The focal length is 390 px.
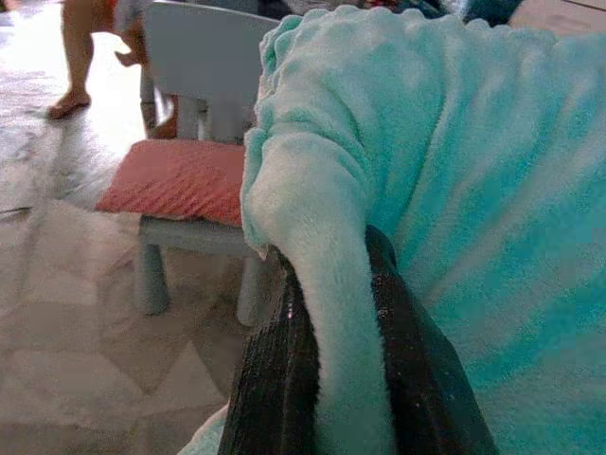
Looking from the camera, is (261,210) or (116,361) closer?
(261,210)

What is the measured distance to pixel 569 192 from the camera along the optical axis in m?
0.099

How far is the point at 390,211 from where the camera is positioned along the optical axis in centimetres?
10.4

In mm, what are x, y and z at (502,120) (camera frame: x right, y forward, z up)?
(55, 106, 29)

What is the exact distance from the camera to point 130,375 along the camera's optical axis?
84.4 cm

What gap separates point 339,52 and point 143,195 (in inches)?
28.19

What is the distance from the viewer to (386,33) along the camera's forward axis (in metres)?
0.117

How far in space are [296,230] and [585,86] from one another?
0.102 meters

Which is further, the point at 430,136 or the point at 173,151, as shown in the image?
the point at 173,151

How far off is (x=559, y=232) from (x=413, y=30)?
72 millimetres

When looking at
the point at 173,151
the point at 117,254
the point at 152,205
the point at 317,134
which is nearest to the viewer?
the point at 317,134

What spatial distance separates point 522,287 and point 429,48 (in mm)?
74

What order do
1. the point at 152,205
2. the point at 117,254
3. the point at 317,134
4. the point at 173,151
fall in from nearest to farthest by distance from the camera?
the point at 317,134 < the point at 152,205 < the point at 173,151 < the point at 117,254

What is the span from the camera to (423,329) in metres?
0.062

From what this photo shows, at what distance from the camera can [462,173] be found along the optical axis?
0.104m

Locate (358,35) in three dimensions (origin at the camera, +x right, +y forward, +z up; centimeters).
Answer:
(1.6, 11.8, 5.9)

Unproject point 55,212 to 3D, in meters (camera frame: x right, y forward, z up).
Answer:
(-0.754, 1.157, 0.042)

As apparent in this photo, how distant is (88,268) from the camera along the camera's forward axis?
1027mm

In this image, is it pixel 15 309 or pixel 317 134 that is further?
pixel 15 309

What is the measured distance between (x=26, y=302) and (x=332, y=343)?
3.690 ft

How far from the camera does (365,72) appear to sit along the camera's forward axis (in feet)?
0.348

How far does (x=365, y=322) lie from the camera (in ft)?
0.197

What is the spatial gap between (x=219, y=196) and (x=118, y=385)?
470mm
